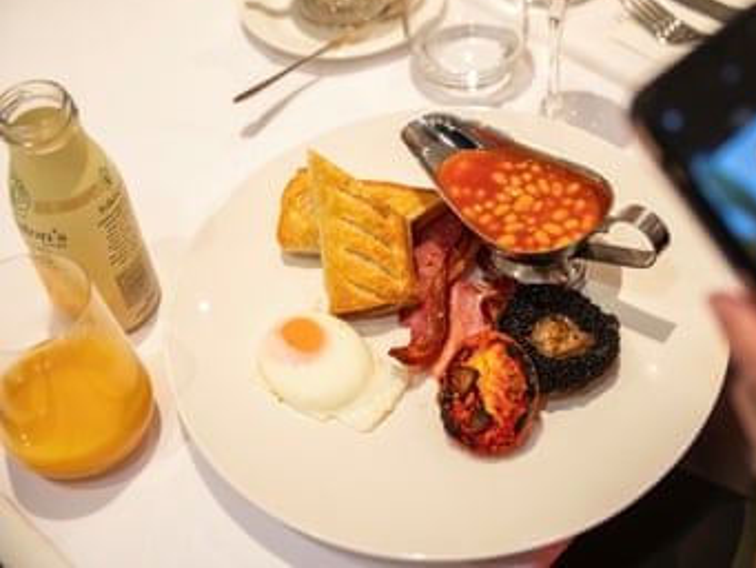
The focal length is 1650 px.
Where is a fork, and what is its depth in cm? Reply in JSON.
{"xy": [655, 16], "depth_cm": 115.0}
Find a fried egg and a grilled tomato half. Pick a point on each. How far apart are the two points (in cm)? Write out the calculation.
Fried egg: at (329, 371), depth ≈ 92.1 cm
Grilled tomato half: at (488, 393), depth ≈ 88.9 cm
Difference in the image plane ≈ 9.0 cm
Depth difference = 92.1 - 88.9 = 3.2 cm
Total distance = √(difference in the image plane² + depth difference²) = √(9.0² + 3.2²) = 9.6 cm
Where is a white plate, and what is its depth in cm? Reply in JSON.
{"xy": [411, 444], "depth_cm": 90.1}
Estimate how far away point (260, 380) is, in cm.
93.0
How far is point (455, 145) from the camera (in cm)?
101.3
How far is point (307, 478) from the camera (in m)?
0.884
